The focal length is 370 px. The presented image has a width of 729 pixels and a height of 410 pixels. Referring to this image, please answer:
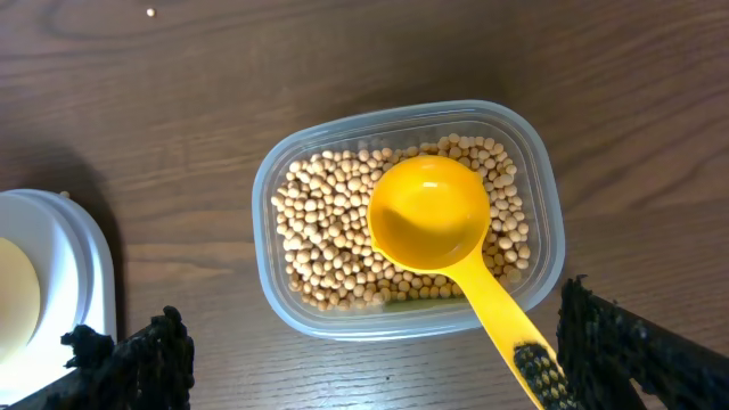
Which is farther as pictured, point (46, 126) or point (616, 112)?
point (46, 126)

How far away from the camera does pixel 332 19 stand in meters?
0.292

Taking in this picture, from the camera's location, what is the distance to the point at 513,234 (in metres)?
0.202

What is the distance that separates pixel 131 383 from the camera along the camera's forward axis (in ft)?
0.246

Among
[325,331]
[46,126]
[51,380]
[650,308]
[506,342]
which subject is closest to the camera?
[506,342]

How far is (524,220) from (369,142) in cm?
9.7

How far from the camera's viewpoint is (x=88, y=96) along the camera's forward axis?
1.040 ft

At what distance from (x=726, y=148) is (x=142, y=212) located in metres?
0.425

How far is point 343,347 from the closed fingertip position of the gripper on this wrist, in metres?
0.183

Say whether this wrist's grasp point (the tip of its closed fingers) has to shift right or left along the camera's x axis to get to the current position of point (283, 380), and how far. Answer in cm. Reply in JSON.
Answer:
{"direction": "left", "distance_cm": 5.6}

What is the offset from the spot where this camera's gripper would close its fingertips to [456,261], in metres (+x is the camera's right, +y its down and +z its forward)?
(0.048, -0.005, 0.092)

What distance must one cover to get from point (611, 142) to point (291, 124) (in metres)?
0.231

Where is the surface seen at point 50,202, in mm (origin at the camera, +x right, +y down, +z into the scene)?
(-237, -1, 279)

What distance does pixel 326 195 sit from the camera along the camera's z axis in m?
0.218

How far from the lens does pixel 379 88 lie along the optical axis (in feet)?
0.920

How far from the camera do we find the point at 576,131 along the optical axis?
258 millimetres

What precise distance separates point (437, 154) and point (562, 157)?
0.104 m

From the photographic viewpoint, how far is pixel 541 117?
0.262 metres

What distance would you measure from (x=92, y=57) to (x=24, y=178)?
0.395ft

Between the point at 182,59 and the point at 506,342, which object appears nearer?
the point at 506,342

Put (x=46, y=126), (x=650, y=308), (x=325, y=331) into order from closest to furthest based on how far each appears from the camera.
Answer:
1. (x=325, y=331)
2. (x=650, y=308)
3. (x=46, y=126)

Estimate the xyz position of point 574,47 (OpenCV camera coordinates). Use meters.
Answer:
(0.154, -0.113, 0.265)

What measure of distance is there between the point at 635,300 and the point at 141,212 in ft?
1.201

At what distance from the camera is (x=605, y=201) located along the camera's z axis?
0.820 feet

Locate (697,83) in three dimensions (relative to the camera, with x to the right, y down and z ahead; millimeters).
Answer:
(231, -82, 251)

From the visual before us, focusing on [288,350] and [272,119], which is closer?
[288,350]

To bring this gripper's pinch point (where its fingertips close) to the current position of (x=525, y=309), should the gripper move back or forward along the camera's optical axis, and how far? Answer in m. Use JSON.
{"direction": "forward", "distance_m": 0.087}
